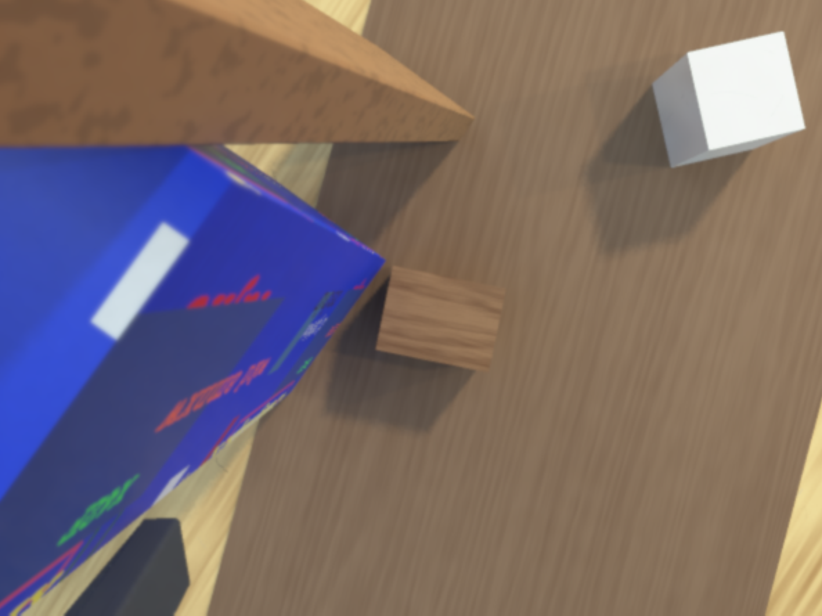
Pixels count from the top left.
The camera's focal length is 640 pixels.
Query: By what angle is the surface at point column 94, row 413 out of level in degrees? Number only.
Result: 90
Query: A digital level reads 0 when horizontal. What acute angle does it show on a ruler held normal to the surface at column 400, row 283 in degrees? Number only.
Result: 90
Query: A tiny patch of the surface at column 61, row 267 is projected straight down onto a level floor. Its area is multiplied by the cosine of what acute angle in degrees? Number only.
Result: 0
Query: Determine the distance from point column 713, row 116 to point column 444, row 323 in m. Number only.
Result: 0.109
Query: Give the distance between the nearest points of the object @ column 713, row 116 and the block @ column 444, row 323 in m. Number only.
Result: 0.078
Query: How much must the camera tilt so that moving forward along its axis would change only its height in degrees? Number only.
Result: 3
